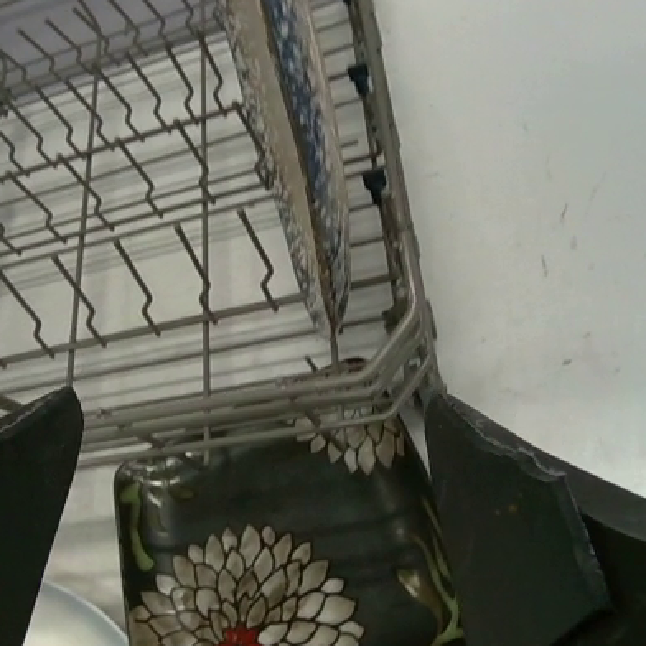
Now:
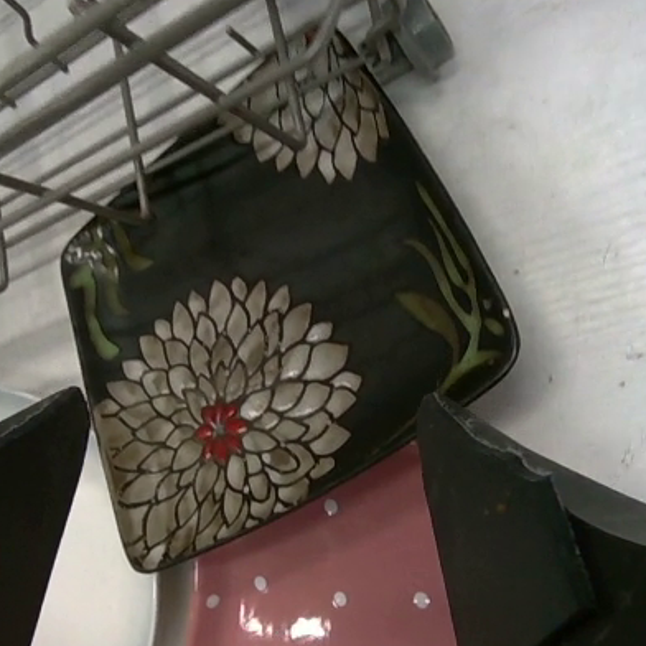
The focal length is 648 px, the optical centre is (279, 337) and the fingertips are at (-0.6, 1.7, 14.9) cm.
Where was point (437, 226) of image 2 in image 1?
[434, 530]
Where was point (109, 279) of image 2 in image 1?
[153, 501]
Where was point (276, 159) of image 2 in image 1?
[311, 442]
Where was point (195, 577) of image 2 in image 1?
out of view
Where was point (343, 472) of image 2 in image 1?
out of view
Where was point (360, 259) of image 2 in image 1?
[370, 538]
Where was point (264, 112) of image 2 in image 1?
[307, 406]
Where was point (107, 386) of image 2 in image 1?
[141, 594]
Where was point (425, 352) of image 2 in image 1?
[416, 619]
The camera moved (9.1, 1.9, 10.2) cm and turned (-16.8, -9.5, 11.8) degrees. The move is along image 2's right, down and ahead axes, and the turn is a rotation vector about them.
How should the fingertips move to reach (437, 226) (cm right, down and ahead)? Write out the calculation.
Match in image 1: (434, 530)
Lens distortion: small
Corrected for the turn = (434, 530) rotated by (16.8, 9.5, -11.8) degrees = (564, 293)
Disparity in x = 564 − 437 = 127 px
Pixels from centre = 564 − 279 = 285 px
Depth = (focal length × move right − pixels from centre × move ahead) / disparity = (648 × 9.1 − 285 × 10.2) / 127 = (5896.8 − 2907) / 127 = 2989.8 / 127 = 23.5 cm
Right of the camera = (x − centre x) × depth / focal length = (437 − 279) × 23.5 / 648 = 5.7 cm
Down from the camera = (y − centre y) × depth / focal length = (226 − 337) × 23.5 / 648 = -4.0 cm
From the fingertips = (right, down, depth) − fingertips = (5.7, -4.0, 23.5) − (-0.6, 1.7, 14.9) = (6.3, -5.7, 8.6) cm
Would the fingertips close on that exact spot? no
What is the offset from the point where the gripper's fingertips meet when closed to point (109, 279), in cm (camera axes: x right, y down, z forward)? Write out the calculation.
Match in image 1: (153, 501)
Lens distortion: small
Corrected for the turn = (153, 501) rotated by (16.8, 9.5, -11.8) degrees = (280, 318)
Disparity in x = 280 − 109 = 171 px
Pixels from centre = 280 − 279 = 1 px
Depth = (focal length × move right − pixels from centre × move ahead) / disparity = (648 × 9.1 − 1 × 10.2) / 171 = (5896.8 − 10.2) / 171 = 5886.6 / 171 = 34.4 cm
Right of the camera = (x − centre x) × depth / focal length = (109 − 279) × 34.4 / 648 = -9.0 cm
Down from the camera = (y − centre y) × depth / focal length = (279 − 337) × 34.4 / 648 = -3.1 cm
From the fingertips = (right, down, depth) − fingertips = (-9.0, -3.1, 34.4) − (-0.6, 1.7, 14.9) = (-8.4, -4.8, 19.5) cm
Would the fingertips close on that exact spot? no
